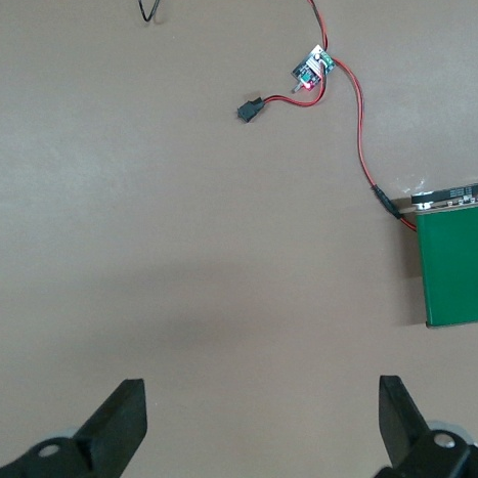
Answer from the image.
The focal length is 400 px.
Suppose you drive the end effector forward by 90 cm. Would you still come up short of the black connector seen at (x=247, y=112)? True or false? False
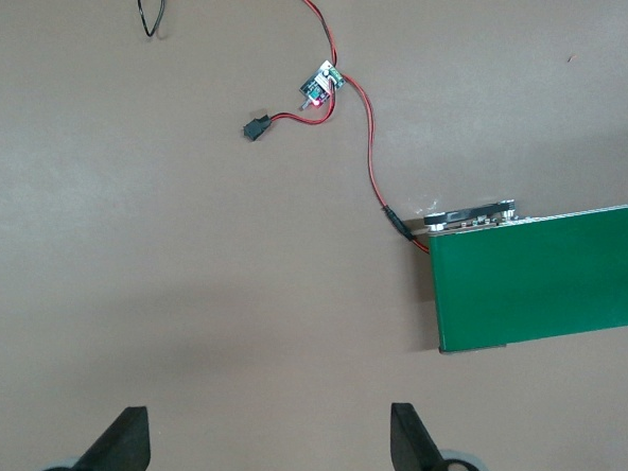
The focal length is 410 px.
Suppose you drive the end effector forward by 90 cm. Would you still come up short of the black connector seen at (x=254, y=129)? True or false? False
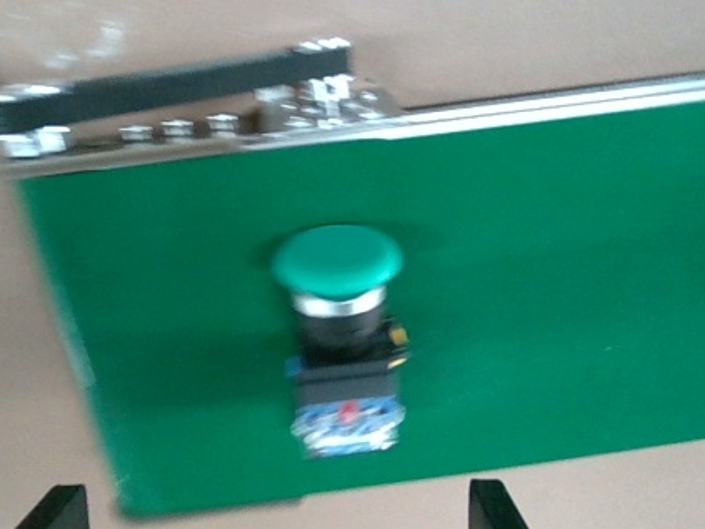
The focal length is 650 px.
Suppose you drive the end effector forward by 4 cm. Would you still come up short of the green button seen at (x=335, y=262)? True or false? True
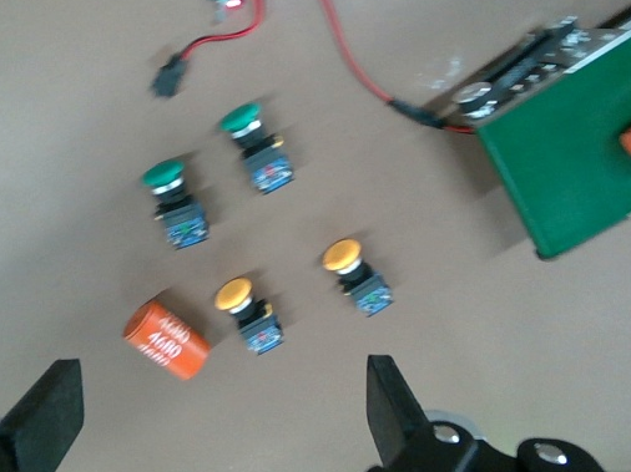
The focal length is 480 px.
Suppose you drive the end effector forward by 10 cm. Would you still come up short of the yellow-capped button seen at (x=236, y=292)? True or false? True
